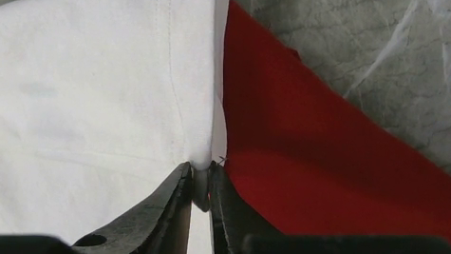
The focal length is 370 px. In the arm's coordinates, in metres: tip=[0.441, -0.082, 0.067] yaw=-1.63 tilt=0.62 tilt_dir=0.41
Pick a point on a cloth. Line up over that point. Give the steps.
Cloth: pixel (56, 104)
Where the gripper would land: (204, 167)
Error right in the image: about -0.086 m
Error up in the image: about 0.015 m
Image right, in the arm's axes = (cos(yaw), sin(yaw)) = (cos(-1.63), sin(-1.63)) = (-0.059, -0.998)
Image up, in the arm's axes = (-sin(yaw), cos(yaw)) = (0.998, -0.059)
Move = error right * image right + error up * image up = -0.086 * (-0.059, -0.998) + 0.015 * (0.998, -0.059) = (0.020, 0.085) m
Target = tip + move = (0.441, -0.082) + (0.020, 0.085) = (0.461, 0.003) m
Length of the move = sqrt(0.020^2 + 0.085^2) = 0.087 m
Lined up already (within 0.02 m)? 0.087 >= 0.02, so no
